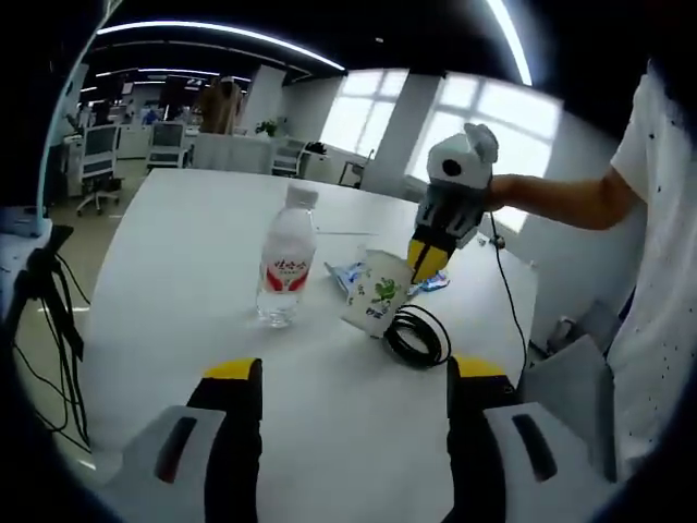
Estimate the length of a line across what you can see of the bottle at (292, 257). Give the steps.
Physical span: about 5.4 cm
Edges: (262, 249), (310, 263)
Apparent span = sqrt((310 - 262)^2 + (263 - 249)^2) = 50 px
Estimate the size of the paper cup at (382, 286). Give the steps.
Physical span: about 8.8 cm
Edges: (364, 330), (395, 255)
Apparent span = sqrt((395 - 364)^2 + (330 - 255)^2) = 81 px
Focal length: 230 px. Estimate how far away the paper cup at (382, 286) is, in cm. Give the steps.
Distance from the camera = focal length * physical span / apparent span = 230 * 8.8 / 81 = 25.0 cm
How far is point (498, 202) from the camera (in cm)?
28.7
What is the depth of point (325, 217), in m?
0.71
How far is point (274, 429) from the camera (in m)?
0.16
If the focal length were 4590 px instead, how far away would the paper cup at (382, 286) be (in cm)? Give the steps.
Distance from the camera = focal length * physical span / apparent span = 4590 * 8.8 / 81 = 498.7 cm
